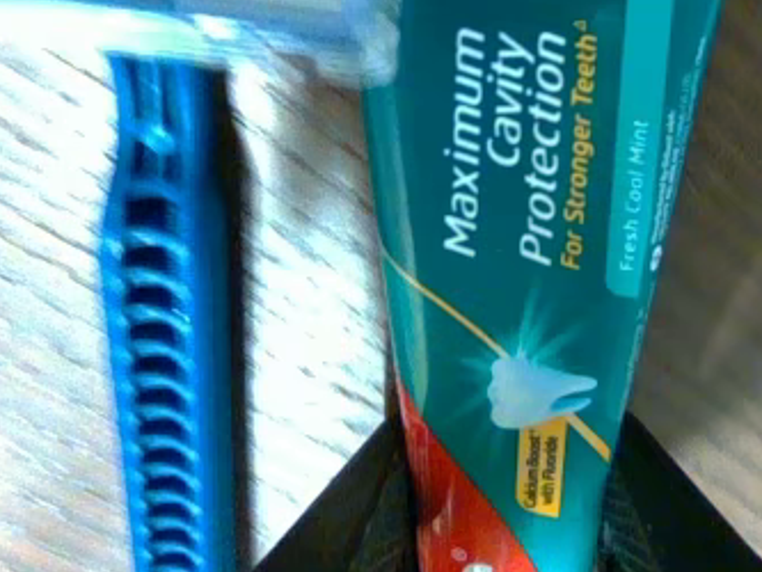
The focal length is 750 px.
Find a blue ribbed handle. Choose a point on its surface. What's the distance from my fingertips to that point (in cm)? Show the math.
Where the fingertips would meet: at (485, 452), depth ≈ 9.5 cm
Blue ribbed handle: at (163, 225), depth ≈ 7.6 cm
Forward = object depth − fingertip depth = 7.6 − 9.5 = -1.9 cm
Right of the fingertips ≈ -3.3 cm
Down from the fingertips ≈ -3.0 cm
Distance = √(forward² + right² + down²) = √((-1.9)² + (-3.3)² + (-3.0)²) = 4.8 cm
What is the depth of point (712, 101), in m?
0.075
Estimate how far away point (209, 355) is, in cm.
8.3
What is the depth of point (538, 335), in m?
0.066
